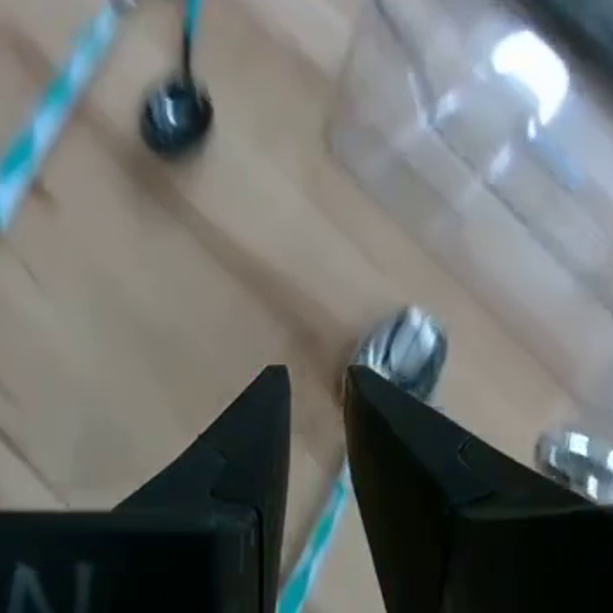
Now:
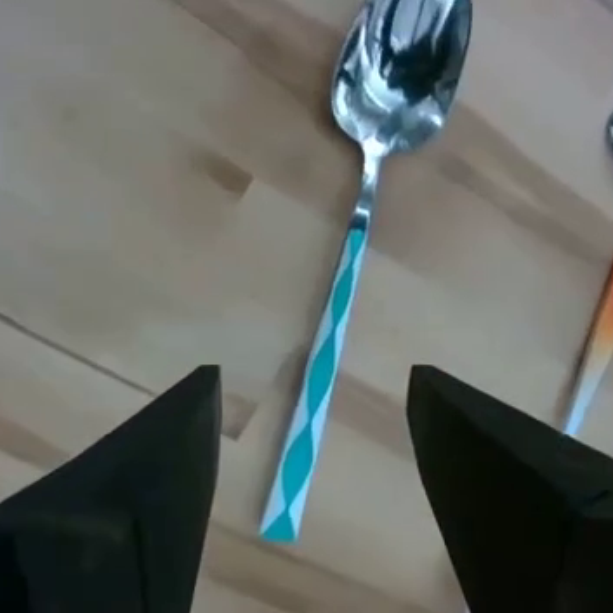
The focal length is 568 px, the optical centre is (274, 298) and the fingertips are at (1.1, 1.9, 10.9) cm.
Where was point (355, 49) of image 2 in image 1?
[364, 355]
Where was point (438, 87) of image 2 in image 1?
[415, 388]
